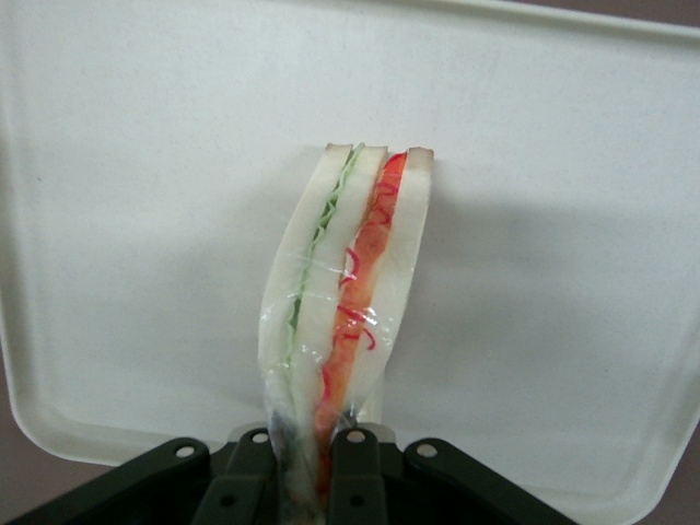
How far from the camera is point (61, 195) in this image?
0.213 meters

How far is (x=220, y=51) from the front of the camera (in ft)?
0.620

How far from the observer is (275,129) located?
0.653 ft

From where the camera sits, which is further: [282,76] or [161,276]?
[161,276]

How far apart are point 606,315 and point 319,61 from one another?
0.191m

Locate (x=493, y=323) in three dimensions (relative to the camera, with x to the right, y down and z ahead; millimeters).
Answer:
(75, 29, 225)

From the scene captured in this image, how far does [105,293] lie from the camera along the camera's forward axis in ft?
0.754

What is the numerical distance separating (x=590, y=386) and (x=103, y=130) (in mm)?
286

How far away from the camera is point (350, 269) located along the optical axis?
144mm

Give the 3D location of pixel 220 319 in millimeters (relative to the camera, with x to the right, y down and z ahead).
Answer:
(-73, 28, 232)

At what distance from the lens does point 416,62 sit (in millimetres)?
187

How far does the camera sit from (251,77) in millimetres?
192

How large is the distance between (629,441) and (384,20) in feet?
0.861

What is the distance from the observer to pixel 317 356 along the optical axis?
0.424ft

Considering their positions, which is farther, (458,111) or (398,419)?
(398,419)

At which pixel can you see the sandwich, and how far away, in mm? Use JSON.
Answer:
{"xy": [348, 288], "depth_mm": 141}

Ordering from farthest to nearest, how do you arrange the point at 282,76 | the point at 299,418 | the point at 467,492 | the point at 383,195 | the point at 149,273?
the point at 149,273
the point at 282,76
the point at 383,195
the point at 299,418
the point at 467,492

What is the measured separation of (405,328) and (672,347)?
0.143 metres
